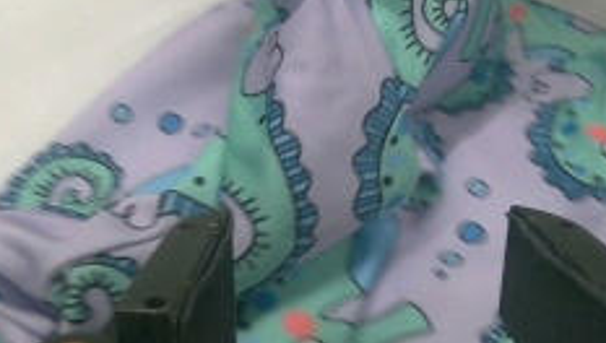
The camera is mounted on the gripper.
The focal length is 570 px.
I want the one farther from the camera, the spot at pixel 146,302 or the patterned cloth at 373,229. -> patterned cloth at 373,229
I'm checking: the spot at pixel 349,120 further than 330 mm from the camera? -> no
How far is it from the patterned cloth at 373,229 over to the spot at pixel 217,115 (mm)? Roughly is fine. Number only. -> 78
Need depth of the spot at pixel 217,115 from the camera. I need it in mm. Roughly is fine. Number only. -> 209
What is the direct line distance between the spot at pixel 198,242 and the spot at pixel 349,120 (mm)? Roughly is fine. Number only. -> 69
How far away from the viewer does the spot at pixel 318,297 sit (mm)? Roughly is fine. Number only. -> 149
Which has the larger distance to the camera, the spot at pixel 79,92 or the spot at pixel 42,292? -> spot at pixel 79,92
